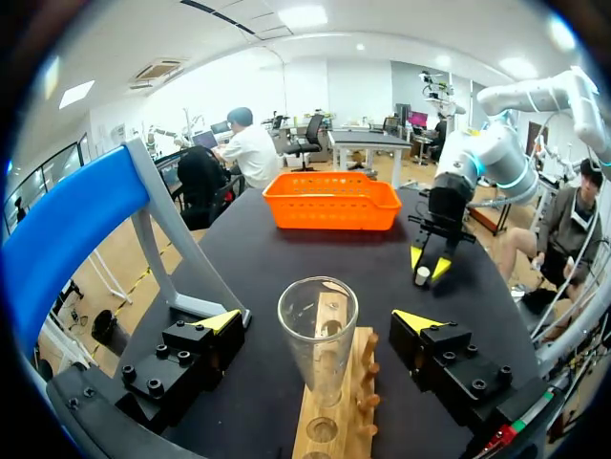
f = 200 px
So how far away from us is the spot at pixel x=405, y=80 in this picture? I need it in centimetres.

355.4 cm

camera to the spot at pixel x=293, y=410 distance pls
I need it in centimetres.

16.8 cm

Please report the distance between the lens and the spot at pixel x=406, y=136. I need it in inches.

158.9 in

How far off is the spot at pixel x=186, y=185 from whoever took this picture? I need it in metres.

1.038 m

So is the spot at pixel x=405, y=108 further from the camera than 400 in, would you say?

no

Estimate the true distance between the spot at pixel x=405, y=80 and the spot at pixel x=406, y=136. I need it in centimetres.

160.9 cm

